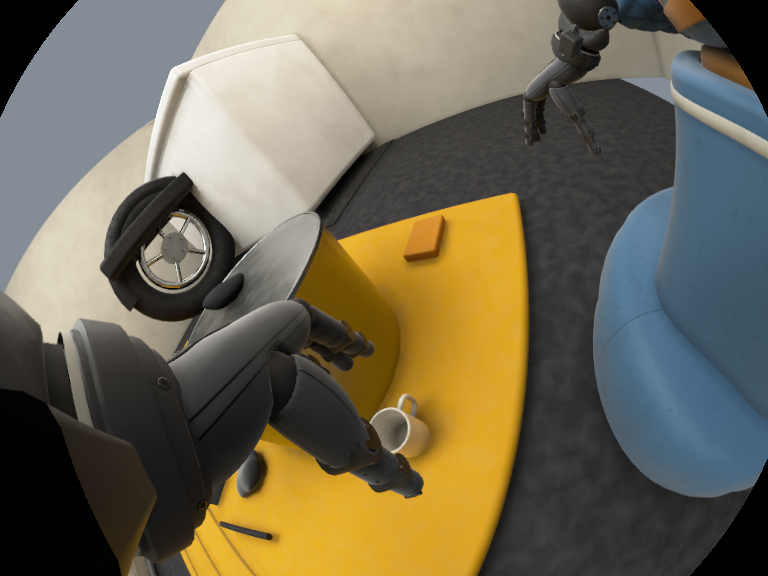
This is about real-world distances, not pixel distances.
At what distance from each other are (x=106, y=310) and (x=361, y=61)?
376.3 cm

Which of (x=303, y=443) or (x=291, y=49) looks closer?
(x=303, y=443)

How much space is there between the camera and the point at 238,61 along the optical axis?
39.65 inches

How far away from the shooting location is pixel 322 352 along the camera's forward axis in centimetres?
19.2

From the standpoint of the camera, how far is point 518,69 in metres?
1.26

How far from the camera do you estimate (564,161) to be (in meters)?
0.72

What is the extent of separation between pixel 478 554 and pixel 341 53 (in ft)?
9.40

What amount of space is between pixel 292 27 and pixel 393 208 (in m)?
2.19

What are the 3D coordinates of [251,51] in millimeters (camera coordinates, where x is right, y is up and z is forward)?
(-957, 1708, 1070)

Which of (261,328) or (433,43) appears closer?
(261,328)

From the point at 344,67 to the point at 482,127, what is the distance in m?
1.41

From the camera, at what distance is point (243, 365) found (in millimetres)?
63

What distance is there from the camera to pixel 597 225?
0.51 meters

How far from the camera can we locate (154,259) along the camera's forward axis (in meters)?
1.44

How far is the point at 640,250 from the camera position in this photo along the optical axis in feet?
0.78

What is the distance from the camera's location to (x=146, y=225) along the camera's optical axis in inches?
48.55

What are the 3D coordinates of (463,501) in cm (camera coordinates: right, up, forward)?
(13.2, -35.4, 29.9)

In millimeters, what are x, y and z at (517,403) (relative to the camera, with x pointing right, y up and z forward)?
(232, -201, 367)

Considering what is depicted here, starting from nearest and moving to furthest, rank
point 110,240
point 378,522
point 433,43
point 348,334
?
point 348,334 → point 378,522 → point 110,240 → point 433,43

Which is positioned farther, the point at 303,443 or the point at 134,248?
the point at 134,248

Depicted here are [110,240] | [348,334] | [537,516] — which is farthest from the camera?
[110,240]

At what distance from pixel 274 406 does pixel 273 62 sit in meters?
2.23

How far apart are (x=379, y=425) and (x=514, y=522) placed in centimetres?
31.8
